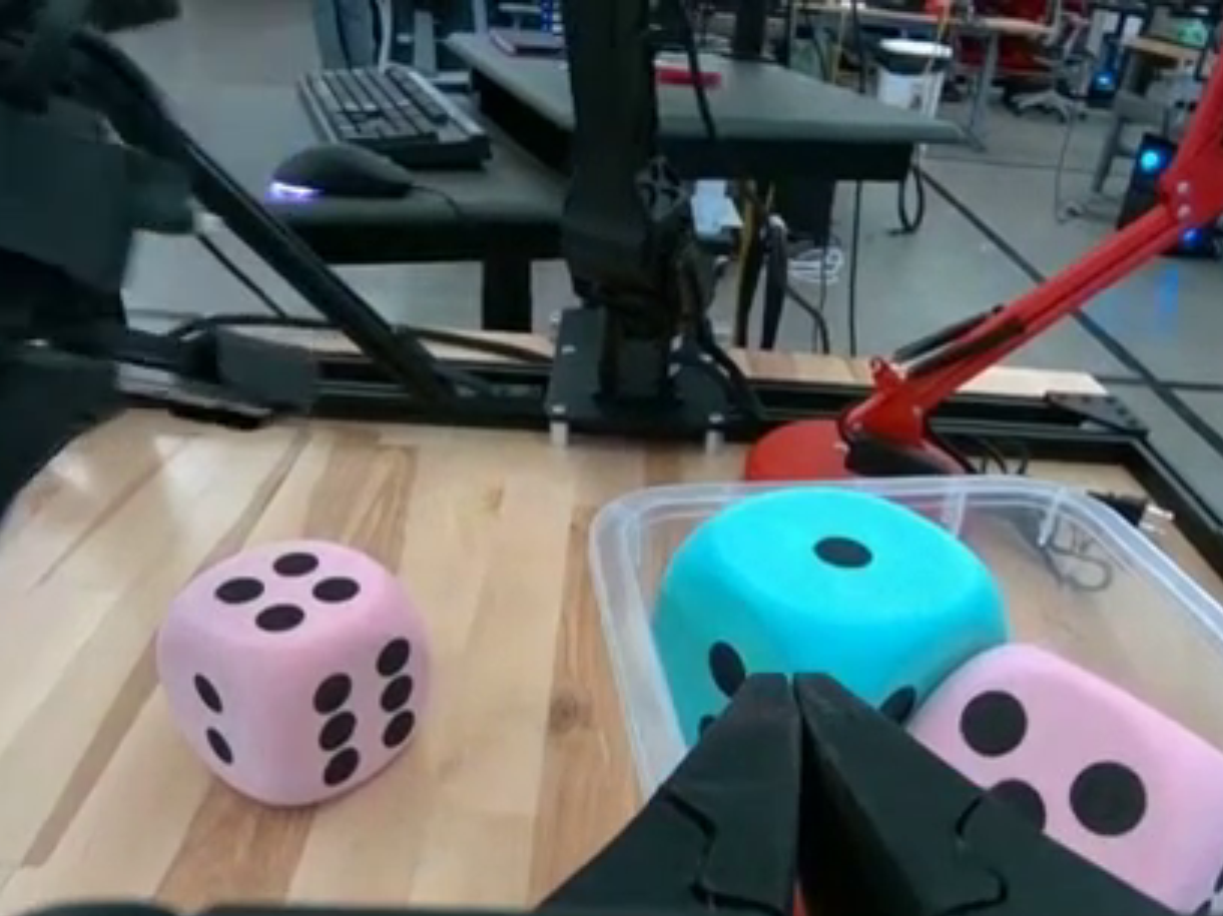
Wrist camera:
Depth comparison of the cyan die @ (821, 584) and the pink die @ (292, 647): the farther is the pink die.
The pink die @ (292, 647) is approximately 10.1 centimetres in width.
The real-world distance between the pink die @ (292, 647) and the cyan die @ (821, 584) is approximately 20.2 centimetres.
